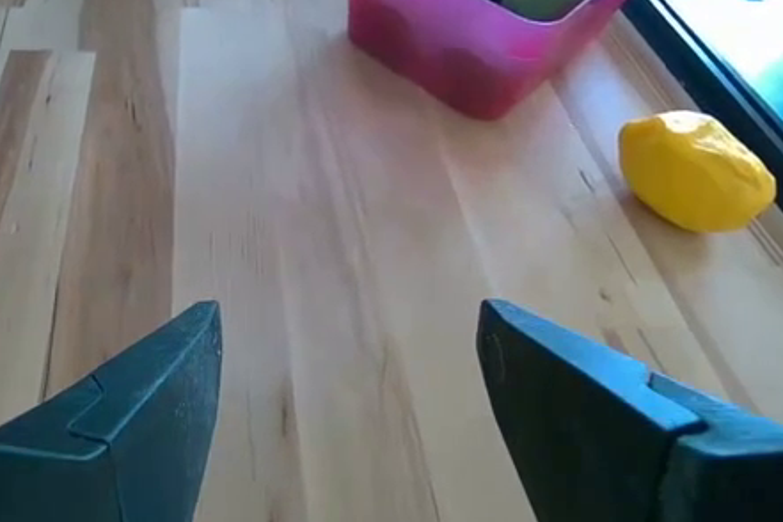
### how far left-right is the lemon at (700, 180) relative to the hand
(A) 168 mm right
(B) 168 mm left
(A) 168 mm right

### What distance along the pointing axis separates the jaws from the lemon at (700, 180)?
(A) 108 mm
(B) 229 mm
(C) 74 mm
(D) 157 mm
(D) 157 mm

